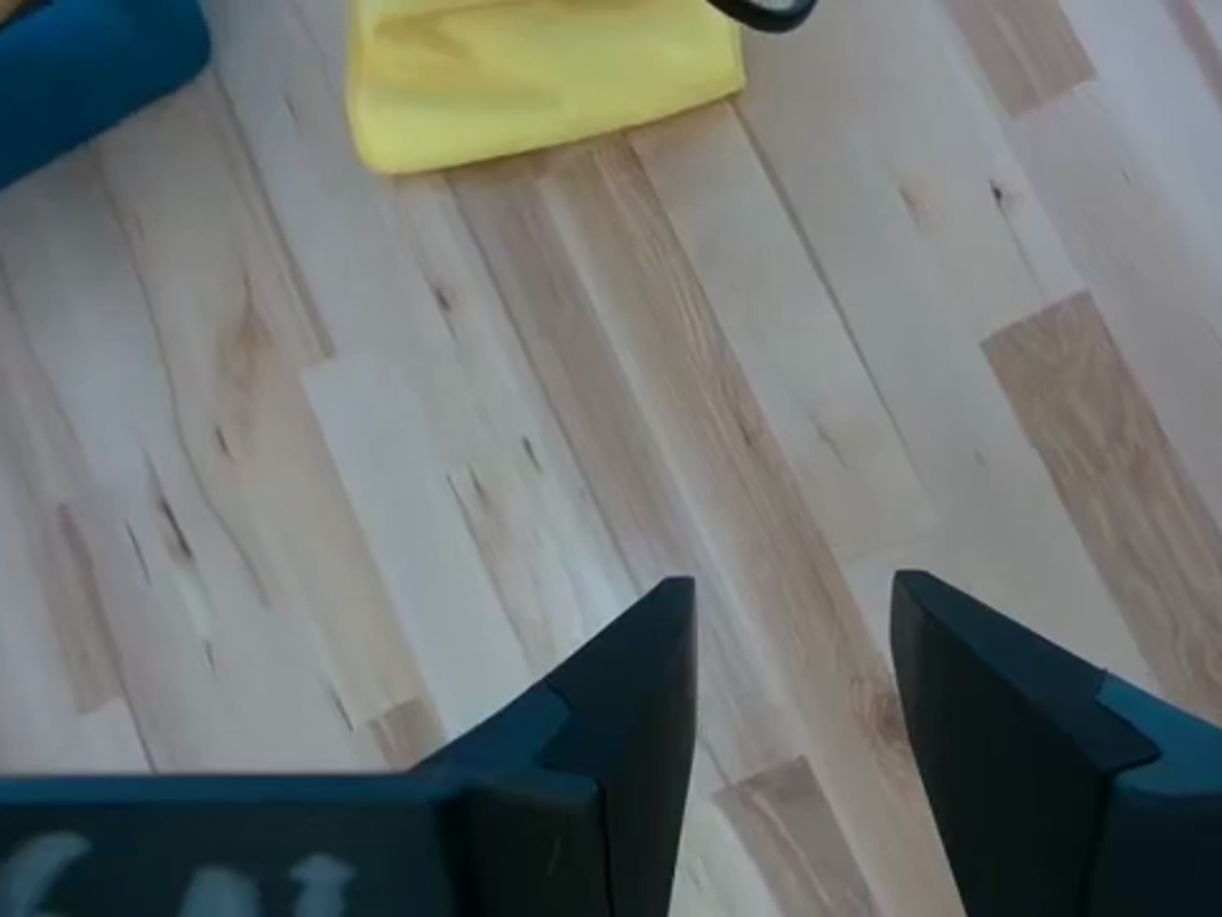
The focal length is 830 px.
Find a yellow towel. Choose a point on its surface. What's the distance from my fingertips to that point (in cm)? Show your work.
Where the fingertips would meet: at (789, 612), depth ≈ 11.0 cm
Yellow towel: at (487, 77), depth ≈ 33.5 cm
Forward = object depth - fingertip depth = 33.5 - 11.0 = 22.5 cm
Right of the fingertips ≈ -10.2 cm
Down from the fingertips ≈ -17.8 cm
Straight-line distance = √(forward² + right² + down²) = √(22.5² + (-10.2)² + (-17.8)²) = 30.4 cm
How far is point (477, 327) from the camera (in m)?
0.35
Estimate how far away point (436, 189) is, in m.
0.36
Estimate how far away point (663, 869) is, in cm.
7.9
